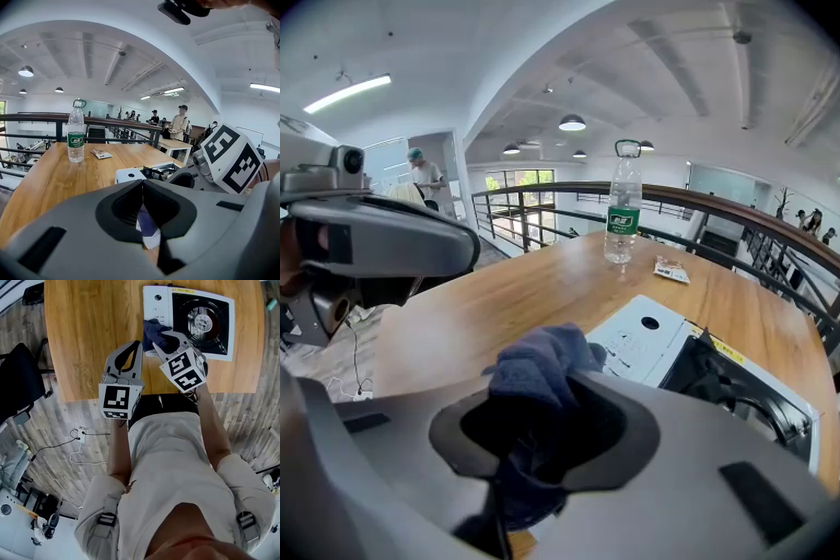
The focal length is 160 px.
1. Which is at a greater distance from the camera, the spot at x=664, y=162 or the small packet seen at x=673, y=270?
the spot at x=664, y=162
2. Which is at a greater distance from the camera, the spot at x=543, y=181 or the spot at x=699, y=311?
the spot at x=543, y=181
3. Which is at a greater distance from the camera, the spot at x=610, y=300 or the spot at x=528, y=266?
the spot at x=528, y=266
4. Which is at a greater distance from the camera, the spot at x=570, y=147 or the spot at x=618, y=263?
the spot at x=570, y=147
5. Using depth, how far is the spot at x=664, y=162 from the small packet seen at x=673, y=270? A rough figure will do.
about 229 inches
